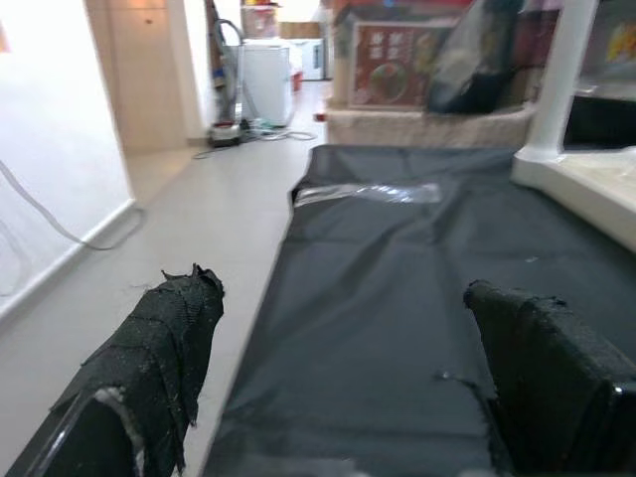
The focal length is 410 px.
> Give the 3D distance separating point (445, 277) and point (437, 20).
~810 mm
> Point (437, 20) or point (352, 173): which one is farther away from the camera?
Point (437, 20)
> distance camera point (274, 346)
~271 mm
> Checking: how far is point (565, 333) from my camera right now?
~71 mm
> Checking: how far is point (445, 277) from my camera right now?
~339 mm
